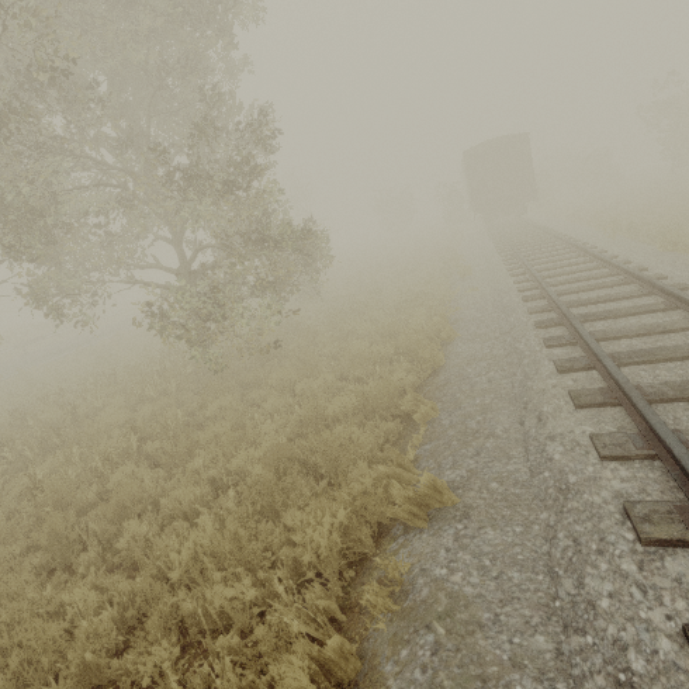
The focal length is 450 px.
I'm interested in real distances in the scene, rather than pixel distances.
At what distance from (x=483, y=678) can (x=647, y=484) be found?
2.06 meters

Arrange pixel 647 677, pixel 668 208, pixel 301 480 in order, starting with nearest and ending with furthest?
pixel 647 677 → pixel 301 480 → pixel 668 208

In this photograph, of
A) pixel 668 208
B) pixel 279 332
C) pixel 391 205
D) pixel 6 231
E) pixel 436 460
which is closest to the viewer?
pixel 436 460

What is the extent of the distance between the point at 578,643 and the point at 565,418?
102 inches

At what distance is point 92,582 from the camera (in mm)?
4595

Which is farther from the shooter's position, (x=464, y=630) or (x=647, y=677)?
(x=464, y=630)

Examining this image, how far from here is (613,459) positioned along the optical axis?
162 inches

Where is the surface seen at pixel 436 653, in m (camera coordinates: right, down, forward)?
(0.55, 1.90, 2.90)

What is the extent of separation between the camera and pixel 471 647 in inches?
114

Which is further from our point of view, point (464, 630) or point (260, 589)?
point (260, 589)

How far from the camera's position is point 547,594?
316 centimetres

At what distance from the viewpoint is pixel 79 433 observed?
8.79 m

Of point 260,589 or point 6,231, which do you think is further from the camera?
point 6,231

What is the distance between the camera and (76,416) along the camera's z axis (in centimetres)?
1010

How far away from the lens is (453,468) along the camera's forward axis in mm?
4787

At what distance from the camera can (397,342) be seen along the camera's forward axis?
9.42 meters

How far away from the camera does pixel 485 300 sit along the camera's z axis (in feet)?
37.9

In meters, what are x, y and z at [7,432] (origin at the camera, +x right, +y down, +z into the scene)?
(-7.40, 1.92, 9.24)

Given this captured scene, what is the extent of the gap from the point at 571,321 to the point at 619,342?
76cm

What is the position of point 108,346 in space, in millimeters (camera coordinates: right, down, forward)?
(-10925, 78, 19795)

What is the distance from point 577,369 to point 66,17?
11595 mm

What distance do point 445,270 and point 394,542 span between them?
15649 mm

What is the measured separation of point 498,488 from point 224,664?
9.05 feet
